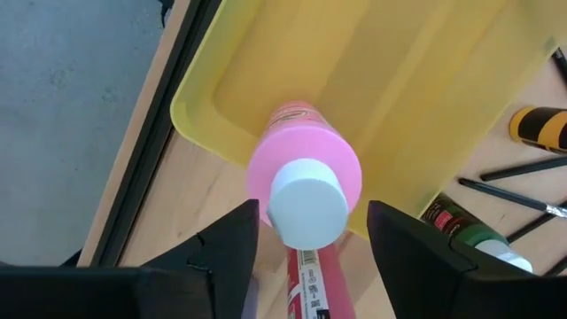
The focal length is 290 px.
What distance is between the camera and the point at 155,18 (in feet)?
3.233

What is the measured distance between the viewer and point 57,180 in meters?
1.145

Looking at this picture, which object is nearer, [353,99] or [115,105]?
[353,99]

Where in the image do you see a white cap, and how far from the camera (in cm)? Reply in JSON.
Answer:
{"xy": [308, 203], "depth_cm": 9.3}

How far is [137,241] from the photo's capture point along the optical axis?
28.3 cm

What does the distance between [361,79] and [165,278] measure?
0.760 feet

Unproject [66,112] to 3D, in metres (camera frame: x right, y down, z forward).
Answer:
(-0.833, -0.187, 1.073)

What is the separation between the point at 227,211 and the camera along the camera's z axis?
0.900 feet

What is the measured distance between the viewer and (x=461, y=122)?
0.217m

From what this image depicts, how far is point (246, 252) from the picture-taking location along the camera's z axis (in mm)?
86

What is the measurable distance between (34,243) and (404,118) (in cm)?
158.4

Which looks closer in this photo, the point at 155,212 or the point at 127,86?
the point at 155,212

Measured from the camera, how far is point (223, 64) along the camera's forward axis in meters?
0.231

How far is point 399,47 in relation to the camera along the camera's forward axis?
0.766 feet

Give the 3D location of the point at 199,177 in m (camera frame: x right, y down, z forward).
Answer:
(-0.080, 0.014, 0.265)

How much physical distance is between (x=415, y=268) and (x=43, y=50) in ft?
4.485

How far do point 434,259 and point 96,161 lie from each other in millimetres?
1320

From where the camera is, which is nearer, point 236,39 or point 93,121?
point 236,39
